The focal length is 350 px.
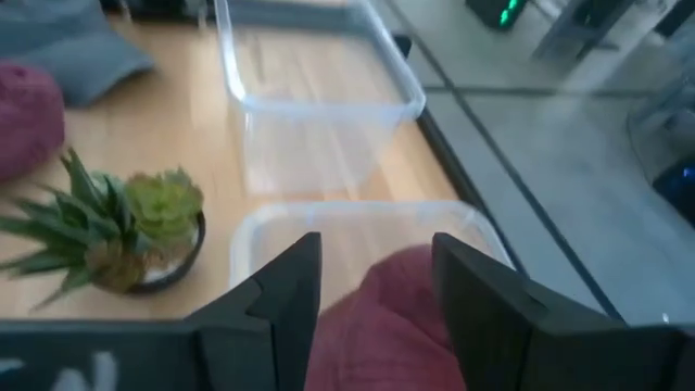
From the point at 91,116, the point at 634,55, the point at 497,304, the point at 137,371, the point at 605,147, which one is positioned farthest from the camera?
the point at 634,55

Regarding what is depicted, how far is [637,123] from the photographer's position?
8.625 ft

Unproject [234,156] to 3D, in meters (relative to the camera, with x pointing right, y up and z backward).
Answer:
(-0.141, 0.045, -0.438)

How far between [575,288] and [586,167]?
94.1cm

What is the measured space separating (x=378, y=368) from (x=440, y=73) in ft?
8.020

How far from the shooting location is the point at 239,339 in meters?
0.047

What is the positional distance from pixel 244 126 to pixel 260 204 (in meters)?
0.119

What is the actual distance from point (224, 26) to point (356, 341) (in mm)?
325

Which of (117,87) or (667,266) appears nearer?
(117,87)

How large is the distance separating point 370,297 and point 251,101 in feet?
0.600

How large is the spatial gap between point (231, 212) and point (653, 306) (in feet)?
6.646

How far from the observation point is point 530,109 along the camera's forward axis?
241.1 cm

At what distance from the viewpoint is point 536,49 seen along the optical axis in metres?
2.946

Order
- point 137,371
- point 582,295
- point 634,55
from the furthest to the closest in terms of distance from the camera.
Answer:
point 634,55 → point 582,295 → point 137,371

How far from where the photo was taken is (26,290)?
11.58 inches

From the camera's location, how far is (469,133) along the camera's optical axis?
2.082 metres

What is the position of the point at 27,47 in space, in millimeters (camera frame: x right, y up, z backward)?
(-398, 182, -436)

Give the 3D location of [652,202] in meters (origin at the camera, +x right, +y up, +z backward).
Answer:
(1.824, -0.054, -2.096)

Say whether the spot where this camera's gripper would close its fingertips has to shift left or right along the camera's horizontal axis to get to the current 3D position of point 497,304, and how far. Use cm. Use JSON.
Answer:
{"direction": "right", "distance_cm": 1.9}

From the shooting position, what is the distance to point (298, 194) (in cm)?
43.1

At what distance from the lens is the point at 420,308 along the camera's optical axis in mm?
219

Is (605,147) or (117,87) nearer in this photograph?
(117,87)

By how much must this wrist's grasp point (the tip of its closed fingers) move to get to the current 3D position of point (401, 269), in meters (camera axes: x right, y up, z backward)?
(0.028, -0.036, -0.142)

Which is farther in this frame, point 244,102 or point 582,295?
point 582,295

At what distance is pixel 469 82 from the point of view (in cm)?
242.5

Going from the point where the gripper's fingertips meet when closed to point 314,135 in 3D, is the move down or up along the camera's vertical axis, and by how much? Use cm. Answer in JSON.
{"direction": "up", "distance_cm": 7.6}

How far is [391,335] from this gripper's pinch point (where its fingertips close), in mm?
133
